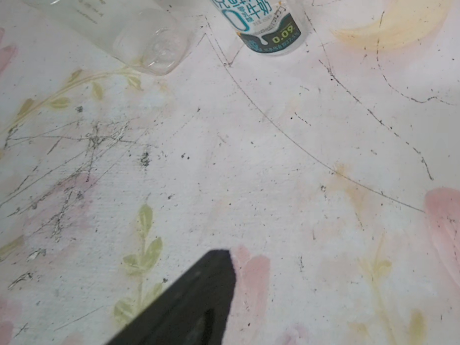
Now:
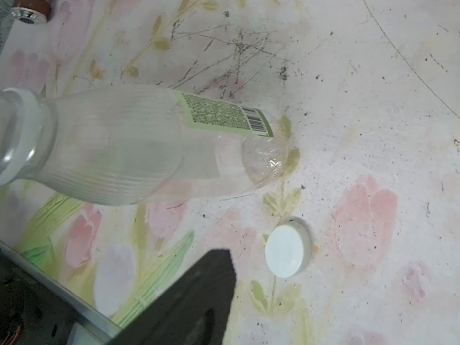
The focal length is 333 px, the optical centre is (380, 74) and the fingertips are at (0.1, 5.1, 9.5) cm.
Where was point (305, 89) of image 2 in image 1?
[169, 171]
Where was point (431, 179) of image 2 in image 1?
[303, 231]
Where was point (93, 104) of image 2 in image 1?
out of view
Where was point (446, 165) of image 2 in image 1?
[316, 213]
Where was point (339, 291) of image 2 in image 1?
out of view
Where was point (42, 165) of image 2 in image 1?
out of view
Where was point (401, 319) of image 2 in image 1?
out of view
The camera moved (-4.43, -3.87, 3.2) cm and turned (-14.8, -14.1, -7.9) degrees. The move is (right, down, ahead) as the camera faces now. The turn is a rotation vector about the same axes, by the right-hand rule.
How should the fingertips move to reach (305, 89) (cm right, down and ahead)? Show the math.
Same point in image 1: (169, 171)
Lens distortion: small
Without the rotation = (169, 171) rotated by (14.8, 14.1, 7.9) degrees = (270, 56)
Shift in x = 270 − 305 = -35 px
Pixels from centre = 270 − 380 = -110 px
Depth = (focal length × move right − pixels from centre × move ahead) / shift = (333 × (-4.43) − (-110) × 3.2) / (-35) = (-1475.19 − (-352)) / (-35) = -1123.19 / (-35) = 32.1 cm
Right of the camera = (x − centre x) × depth / focal length = (305 − 380) × 32.1 / 333 = -7.2 cm
Down from the camera = (y − centre y) × depth / focal length = (89 − 74) × 32.1 / 333 = 1.4 cm
Offset = (right, down, depth) − fingertips = (-7.2, 1.4, 32.1) − (0.1, 5.1, 9.5) = (-7.3, -3.7, 22.6) cm
Is that point where the fingertips would close? no
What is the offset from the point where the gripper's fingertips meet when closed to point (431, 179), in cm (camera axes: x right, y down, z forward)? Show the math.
Same point in image 1: (303, 231)
Lens distortion: small
Without the rotation = (303, 231) rotated by (14.8, 14.1, 7.9) degrees = (376, 127)
Shift in x = 376 − 431 = -55 px
Pixels from centre = 376 − 380 = -4 px
Depth = (focal length × move right − pixels from centre × move ahead) / shift = (333 × (-4.43) − (-4) × 3.2) / (-55) = (-1475.19 − (-12.8)) / (-55) = -1462.39 / (-55) = 26.6 cm
Right of the camera ≈ 4.1 cm
Down from the camera ≈ 7.9 cm
Offset = (right, down, depth) − fingertips = (4.1, 7.9, 26.6) − (0.1, 5.1, 9.5) = (4.0, 2.8, 17.1) cm
Is that point where the fingertips would close? no
